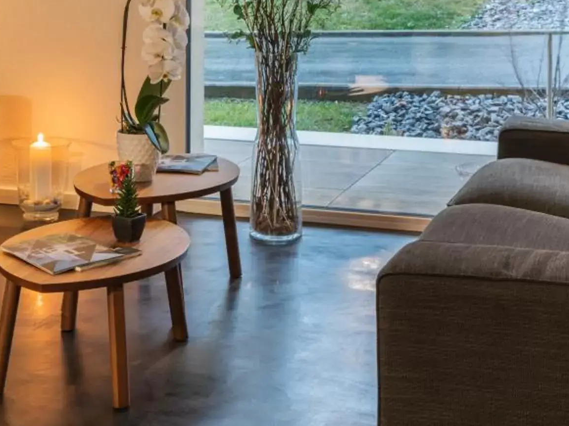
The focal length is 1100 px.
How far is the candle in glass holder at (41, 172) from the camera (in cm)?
457.4
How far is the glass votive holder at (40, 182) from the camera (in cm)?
463.7
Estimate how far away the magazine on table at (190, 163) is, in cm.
370.3
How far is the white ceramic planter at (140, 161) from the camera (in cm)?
346.7
